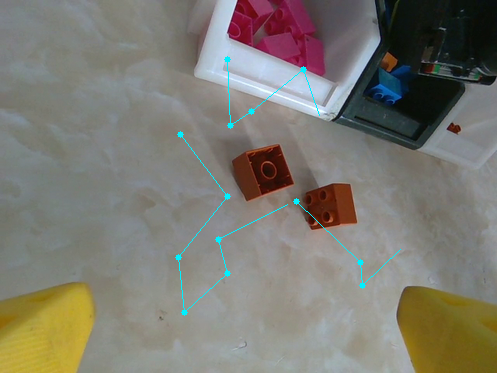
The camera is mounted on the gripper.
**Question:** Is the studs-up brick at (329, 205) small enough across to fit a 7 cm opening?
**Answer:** Yes.

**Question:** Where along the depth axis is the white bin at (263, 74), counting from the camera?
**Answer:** 20.9 cm.

